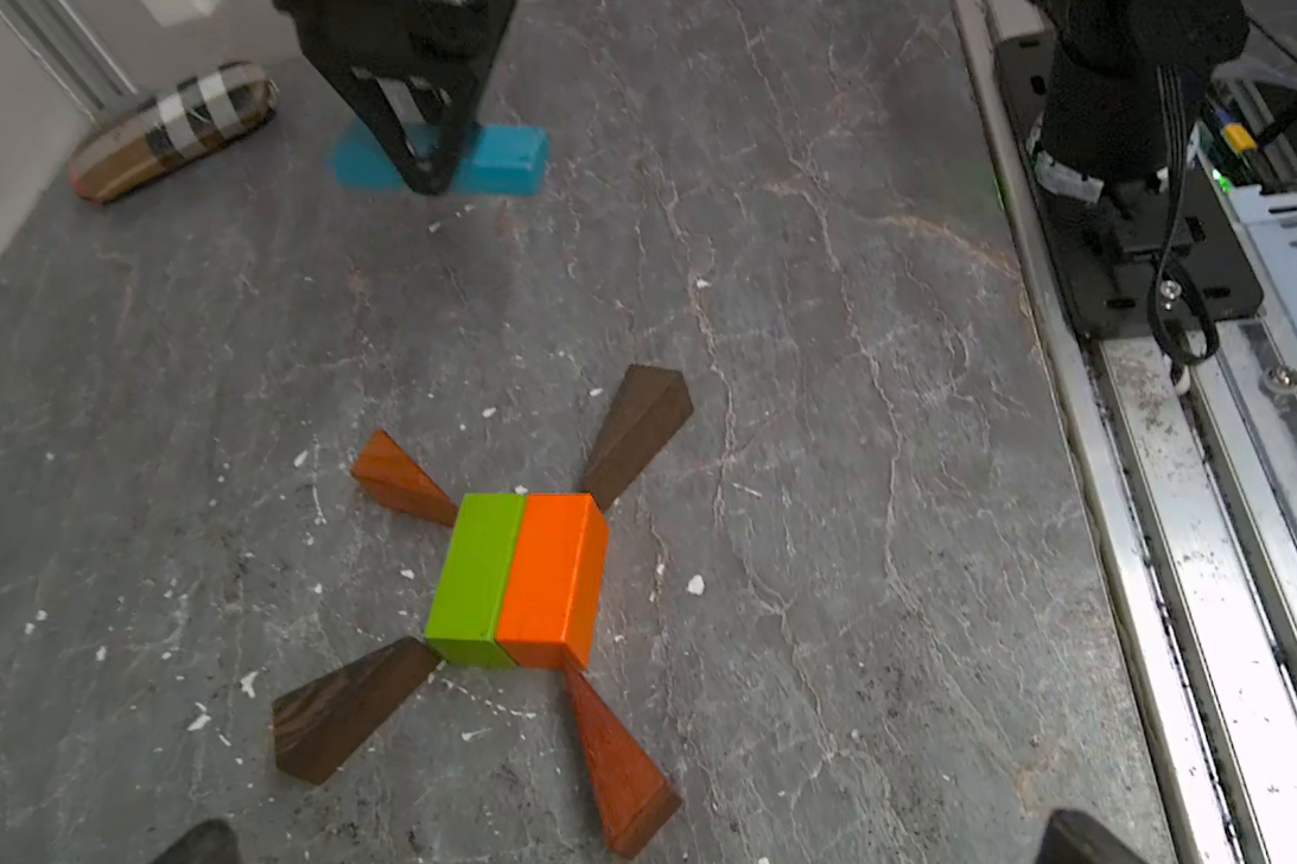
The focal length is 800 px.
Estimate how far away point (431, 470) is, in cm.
39.2
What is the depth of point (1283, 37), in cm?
40.4
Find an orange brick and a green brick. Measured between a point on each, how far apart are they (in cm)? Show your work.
Orange brick: at (548, 614), depth ≈ 30.2 cm
Green brick: at (462, 623), depth ≈ 30.8 cm
Offset across the image ≈ 3.4 cm
Depth offset = 30.8 − 30.2 = 0.6 cm
Straight-line distance = √(offset across the image² + depth offset²) = √(3.4² + 0.6²) = 3.5 cm
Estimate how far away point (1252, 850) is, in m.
0.24
